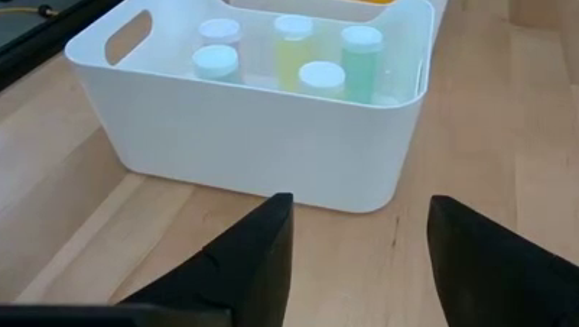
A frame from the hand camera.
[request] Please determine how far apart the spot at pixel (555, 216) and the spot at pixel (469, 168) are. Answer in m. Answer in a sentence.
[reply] In the real scene, the spot at pixel (555, 216) and the spot at pixel (469, 168) are separated by 0.057 m, point to point.
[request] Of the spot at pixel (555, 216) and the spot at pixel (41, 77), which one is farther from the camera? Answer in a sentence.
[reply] Given the spot at pixel (41, 77) and the spot at pixel (555, 216), the farther one from the lens is the spot at pixel (41, 77).
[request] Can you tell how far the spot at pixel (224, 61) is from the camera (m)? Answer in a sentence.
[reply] Looking through the camera, the spot at pixel (224, 61) is about 0.278 m away.
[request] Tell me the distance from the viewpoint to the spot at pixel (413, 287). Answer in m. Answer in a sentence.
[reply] From the lens, the spot at pixel (413, 287) is about 0.233 m away.
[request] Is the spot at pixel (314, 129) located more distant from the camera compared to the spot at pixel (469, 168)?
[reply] Nope.
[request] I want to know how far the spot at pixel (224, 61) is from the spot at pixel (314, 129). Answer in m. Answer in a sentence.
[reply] Taking depth into account, the spot at pixel (224, 61) and the spot at pixel (314, 129) are 0.083 m apart.
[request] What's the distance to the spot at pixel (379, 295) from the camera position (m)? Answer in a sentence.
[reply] Along the camera's viewing axis, the spot at pixel (379, 295) is 0.230 m out.
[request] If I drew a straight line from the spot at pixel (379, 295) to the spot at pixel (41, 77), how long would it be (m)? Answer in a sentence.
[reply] Going straight from the spot at pixel (379, 295) to the spot at pixel (41, 77) covers 0.314 m.
